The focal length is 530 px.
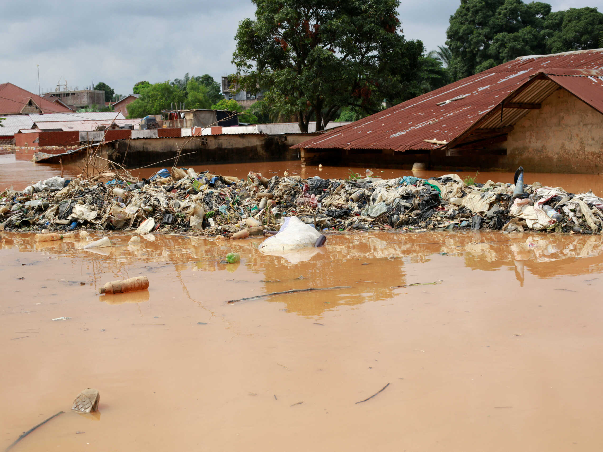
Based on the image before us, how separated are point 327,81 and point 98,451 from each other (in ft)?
69.5

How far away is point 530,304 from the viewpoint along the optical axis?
394cm

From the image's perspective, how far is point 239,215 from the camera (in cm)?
792

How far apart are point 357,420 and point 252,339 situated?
112 cm

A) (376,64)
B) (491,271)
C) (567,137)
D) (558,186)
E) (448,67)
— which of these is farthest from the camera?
(448,67)

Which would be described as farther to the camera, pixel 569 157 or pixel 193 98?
pixel 193 98

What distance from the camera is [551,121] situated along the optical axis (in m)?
13.3

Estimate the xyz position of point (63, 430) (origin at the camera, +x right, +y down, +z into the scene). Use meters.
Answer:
(-1.07, 0.92, 2.42)

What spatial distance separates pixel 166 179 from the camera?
10.3m

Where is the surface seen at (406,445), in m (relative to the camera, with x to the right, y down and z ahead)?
(0.44, 0.93, 2.26)

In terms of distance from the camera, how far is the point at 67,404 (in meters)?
2.63

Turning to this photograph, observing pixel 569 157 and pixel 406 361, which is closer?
pixel 406 361

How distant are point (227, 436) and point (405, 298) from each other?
2.21 m

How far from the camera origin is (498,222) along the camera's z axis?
23.1 ft

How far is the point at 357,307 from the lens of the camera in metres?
4.02

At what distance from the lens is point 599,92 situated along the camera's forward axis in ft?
39.6

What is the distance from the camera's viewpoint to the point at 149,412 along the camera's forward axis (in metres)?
2.56

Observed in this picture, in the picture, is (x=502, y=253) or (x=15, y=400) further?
(x=502, y=253)

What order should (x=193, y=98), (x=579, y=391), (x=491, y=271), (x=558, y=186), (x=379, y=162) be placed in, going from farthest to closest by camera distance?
(x=193, y=98) → (x=379, y=162) → (x=558, y=186) → (x=491, y=271) → (x=579, y=391)

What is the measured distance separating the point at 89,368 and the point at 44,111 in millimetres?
61937

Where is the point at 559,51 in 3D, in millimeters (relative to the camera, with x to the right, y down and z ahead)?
(15617, -10589, 32190)

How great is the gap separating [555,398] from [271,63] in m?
22.3

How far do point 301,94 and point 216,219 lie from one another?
52.9ft
